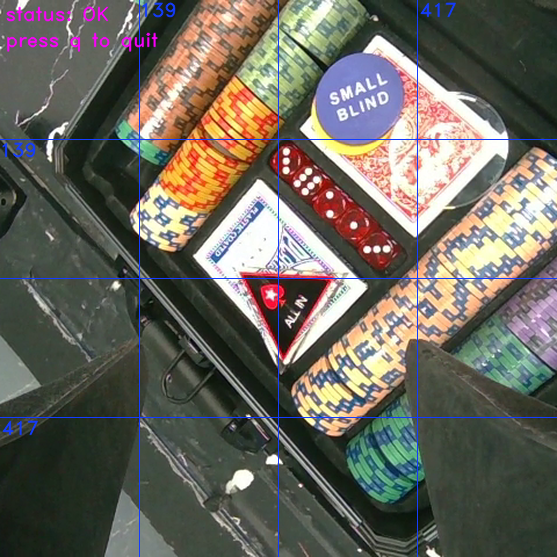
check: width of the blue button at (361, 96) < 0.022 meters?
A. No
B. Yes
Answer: A
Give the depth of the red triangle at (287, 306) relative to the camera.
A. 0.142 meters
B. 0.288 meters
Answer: B
